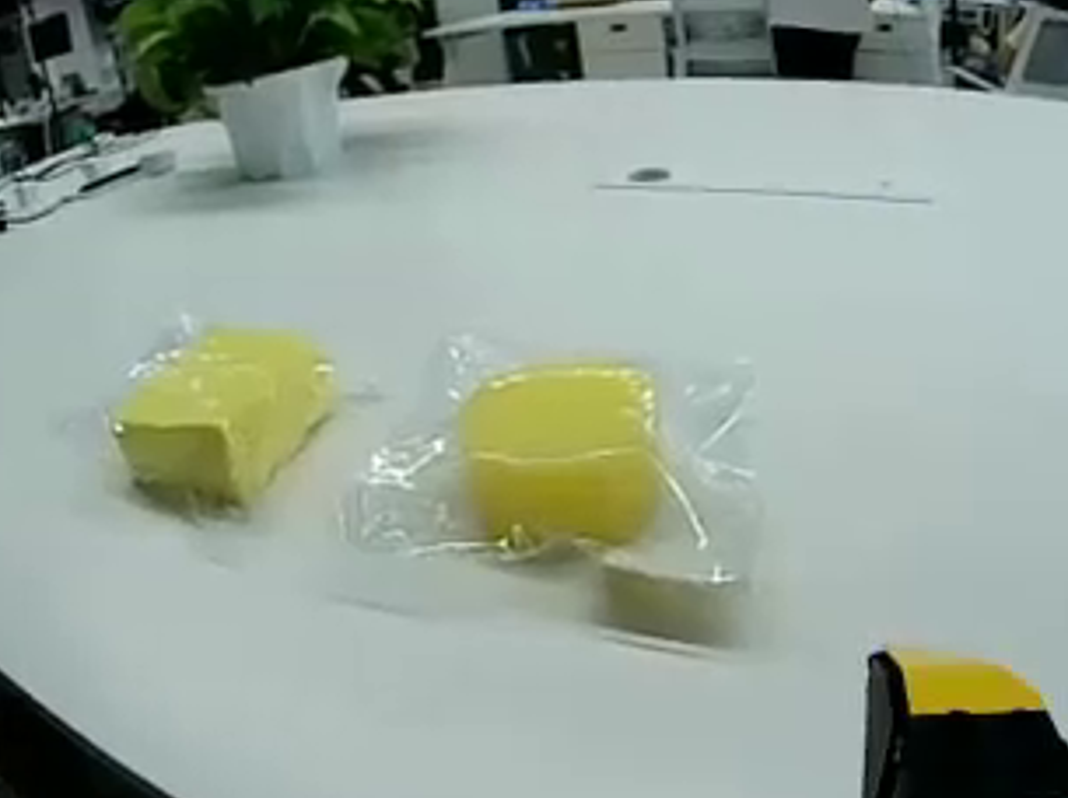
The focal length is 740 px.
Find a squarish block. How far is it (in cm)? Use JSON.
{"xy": [225, 411], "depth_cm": 30.7}
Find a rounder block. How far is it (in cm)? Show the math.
Position in the image: (562, 453)
Edges: (465, 463), (661, 451)
Size in the image = √((661 - 465)² + (463 - 451)²) = 196 px
Actual size ≈ 6.7 cm
Depth = focal length · actual size / size in the image = 740 · 6.7 / 196 = 25.3 cm
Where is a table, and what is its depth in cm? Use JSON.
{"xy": [985, 428], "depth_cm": 25.5}
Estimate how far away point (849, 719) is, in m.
0.166
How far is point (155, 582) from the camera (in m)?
0.273
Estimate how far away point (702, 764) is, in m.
0.168
